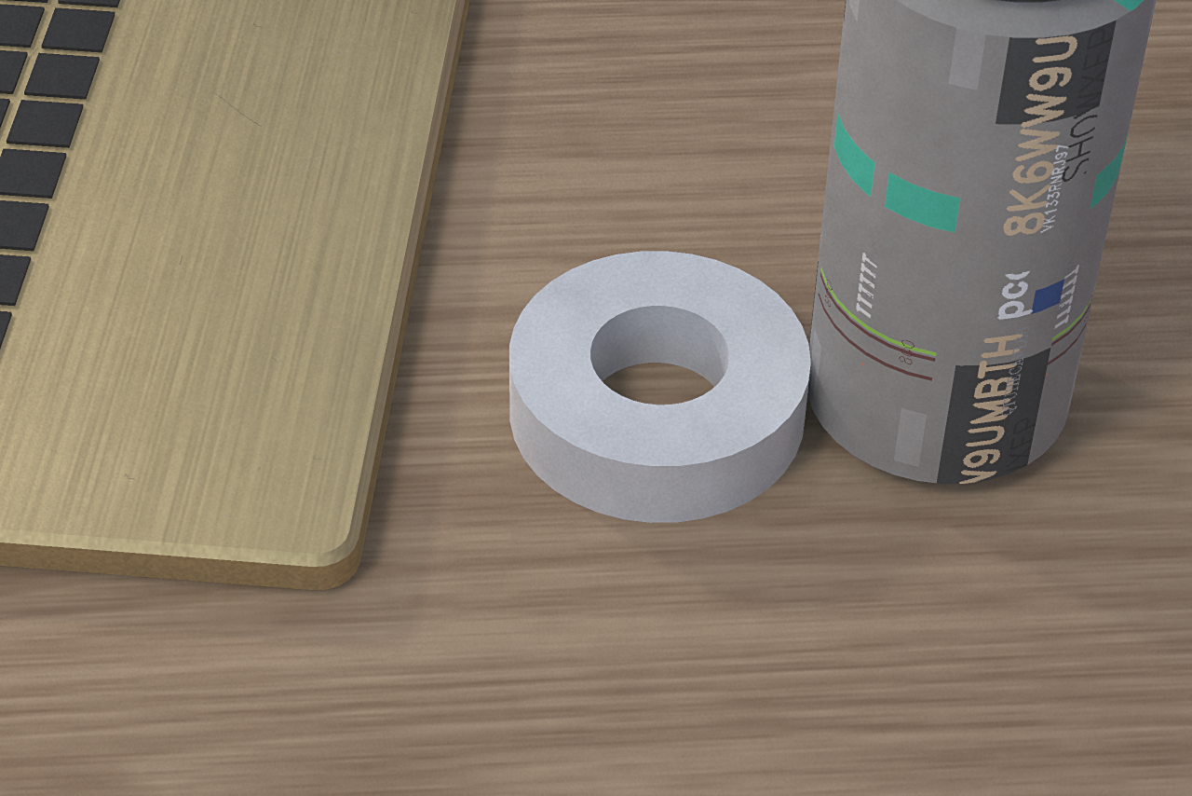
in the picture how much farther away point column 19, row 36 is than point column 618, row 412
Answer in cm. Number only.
9.8
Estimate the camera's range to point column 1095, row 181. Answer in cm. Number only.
54.2
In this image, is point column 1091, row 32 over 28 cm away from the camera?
Yep.
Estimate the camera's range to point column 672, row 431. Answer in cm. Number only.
58.9
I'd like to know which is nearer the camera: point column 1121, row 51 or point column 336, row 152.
point column 1121, row 51
